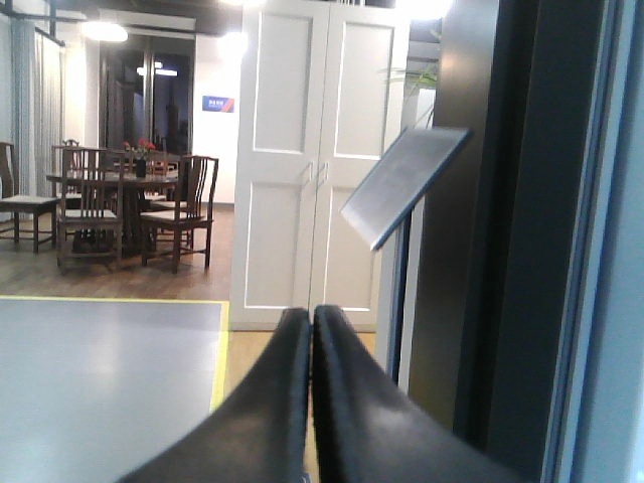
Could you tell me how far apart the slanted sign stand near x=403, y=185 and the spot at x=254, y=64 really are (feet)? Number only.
7
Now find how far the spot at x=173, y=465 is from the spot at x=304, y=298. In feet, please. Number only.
9
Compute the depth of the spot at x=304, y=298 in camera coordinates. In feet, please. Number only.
9
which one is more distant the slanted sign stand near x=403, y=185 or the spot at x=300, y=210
spot at x=300, y=210
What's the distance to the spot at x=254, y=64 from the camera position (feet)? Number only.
9
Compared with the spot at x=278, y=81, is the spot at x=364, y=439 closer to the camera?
yes
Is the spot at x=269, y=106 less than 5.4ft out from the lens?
no
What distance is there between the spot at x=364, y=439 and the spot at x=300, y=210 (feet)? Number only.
9
